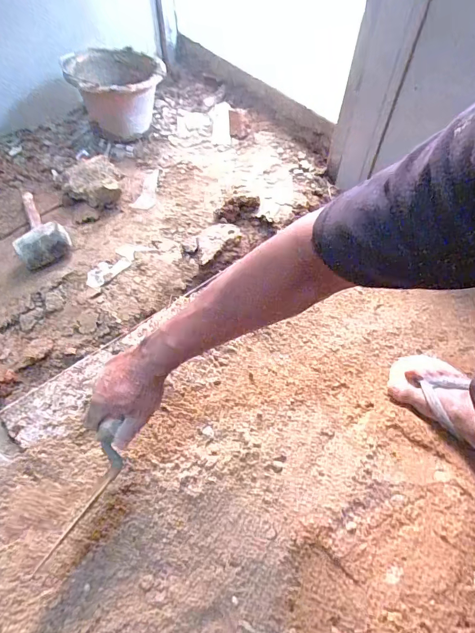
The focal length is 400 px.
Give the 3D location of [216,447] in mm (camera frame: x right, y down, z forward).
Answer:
(-33, 202, 623)

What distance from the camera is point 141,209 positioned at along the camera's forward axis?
0.963 meters

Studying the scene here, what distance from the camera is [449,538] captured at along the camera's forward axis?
0.559 meters

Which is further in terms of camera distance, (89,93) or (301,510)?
(89,93)

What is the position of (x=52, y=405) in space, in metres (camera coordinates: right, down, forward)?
(-0.297, 0.143, 0.650)

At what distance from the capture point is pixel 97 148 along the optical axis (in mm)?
1120

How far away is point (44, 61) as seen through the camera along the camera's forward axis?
119.8 centimetres

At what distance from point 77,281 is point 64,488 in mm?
412

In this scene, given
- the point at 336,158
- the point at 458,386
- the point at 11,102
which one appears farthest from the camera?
the point at 11,102

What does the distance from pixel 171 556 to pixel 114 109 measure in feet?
3.288

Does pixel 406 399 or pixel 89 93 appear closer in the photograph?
pixel 406 399

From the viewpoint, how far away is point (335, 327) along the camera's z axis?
0.753m

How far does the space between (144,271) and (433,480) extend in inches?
25.22

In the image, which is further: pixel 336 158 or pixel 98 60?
pixel 98 60

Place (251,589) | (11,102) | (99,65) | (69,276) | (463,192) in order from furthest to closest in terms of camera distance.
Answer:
(11,102) > (99,65) > (69,276) > (251,589) > (463,192)

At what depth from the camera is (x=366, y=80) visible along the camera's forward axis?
2.625 feet

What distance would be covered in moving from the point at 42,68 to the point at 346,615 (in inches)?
59.52

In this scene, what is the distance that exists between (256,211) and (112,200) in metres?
0.343

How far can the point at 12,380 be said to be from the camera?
721 millimetres

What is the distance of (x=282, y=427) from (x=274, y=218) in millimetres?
483

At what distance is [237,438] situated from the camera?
0.629 m

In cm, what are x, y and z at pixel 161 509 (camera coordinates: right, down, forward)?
(-10.9, 27.7, 58.1)

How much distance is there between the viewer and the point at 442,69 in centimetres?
74.1
